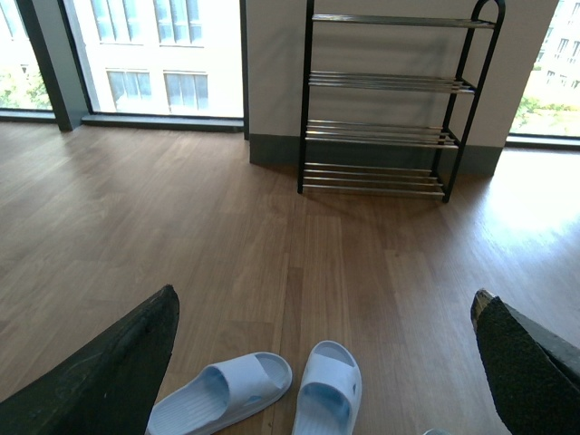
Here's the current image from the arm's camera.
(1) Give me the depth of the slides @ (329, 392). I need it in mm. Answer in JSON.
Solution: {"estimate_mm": 609}
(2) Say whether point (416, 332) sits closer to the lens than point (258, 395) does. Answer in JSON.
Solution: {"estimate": false}
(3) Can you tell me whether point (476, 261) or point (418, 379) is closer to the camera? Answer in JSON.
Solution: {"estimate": "point (418, 379)"}
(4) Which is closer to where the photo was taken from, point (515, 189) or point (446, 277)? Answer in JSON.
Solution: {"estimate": "point (446, 277)"}
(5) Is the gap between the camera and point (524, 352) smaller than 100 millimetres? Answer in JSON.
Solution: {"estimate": true}
